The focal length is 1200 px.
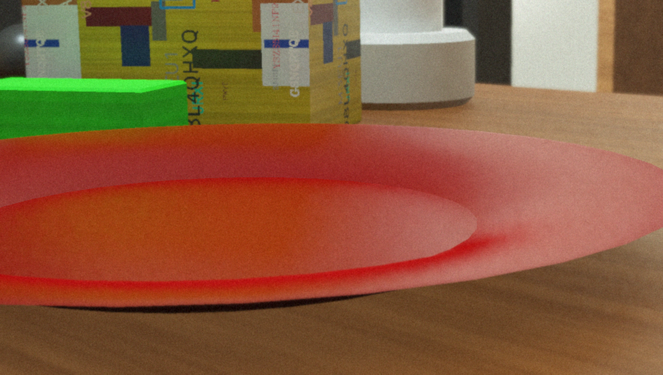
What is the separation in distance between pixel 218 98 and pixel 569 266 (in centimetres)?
22.5

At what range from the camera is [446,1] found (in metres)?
1.581

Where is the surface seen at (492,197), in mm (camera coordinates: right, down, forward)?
(41, 2, 307)

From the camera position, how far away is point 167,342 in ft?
0.696

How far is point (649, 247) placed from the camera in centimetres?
27.7

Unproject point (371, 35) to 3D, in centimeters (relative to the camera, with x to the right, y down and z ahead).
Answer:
(1.9, -7.0, 55.1)

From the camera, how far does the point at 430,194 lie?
1.065 feet

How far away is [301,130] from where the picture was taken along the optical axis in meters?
0.391

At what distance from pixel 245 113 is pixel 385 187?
13.2 cm

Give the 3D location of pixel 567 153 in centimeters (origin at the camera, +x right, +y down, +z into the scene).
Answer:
(6.5, -0.9, 33.2)

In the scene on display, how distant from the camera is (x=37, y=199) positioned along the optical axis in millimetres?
328

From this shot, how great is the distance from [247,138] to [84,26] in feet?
0.399

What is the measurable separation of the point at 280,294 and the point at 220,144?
19.3cm

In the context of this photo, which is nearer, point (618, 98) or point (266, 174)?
point (266, 174)

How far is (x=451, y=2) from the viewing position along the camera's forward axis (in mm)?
1581

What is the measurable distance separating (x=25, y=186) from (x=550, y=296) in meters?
0.163

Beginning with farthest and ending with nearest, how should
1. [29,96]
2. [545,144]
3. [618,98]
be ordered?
[618,98]
[29,96]
[545,144]

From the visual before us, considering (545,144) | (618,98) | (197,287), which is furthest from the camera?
(618,98)

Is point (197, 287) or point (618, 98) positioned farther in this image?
point (618, 98)

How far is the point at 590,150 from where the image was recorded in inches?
13.05

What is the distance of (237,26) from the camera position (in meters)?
0.452

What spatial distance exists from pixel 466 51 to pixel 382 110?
0.161 ft
